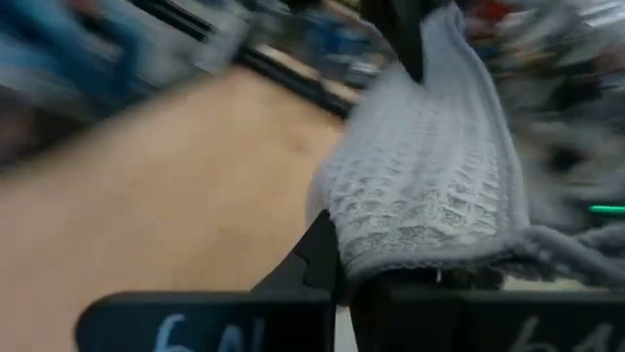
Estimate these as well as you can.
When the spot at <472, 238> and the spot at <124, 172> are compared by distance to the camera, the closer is the spot at <472, 238>.
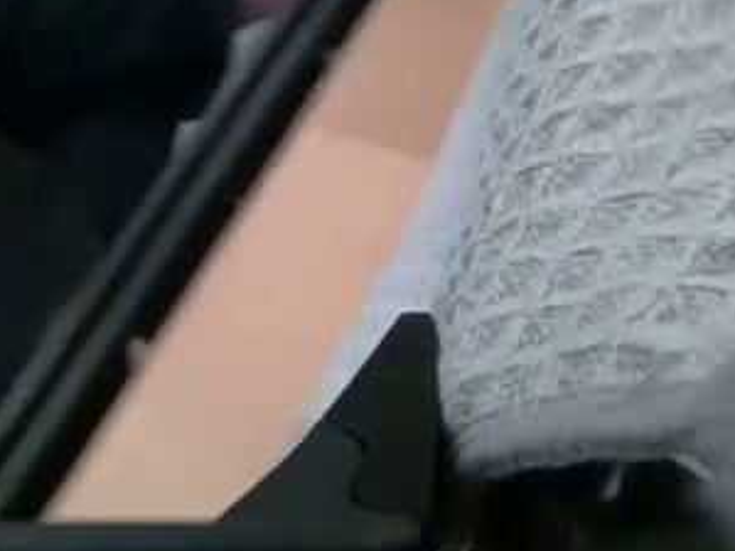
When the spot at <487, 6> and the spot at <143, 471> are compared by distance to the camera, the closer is the spot at <143, 471>.
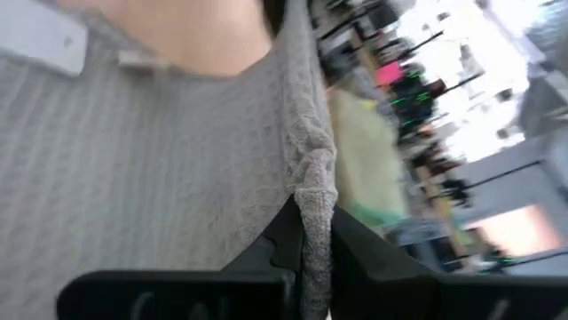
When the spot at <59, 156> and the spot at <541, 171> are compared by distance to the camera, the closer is the spot at <59, 156>.
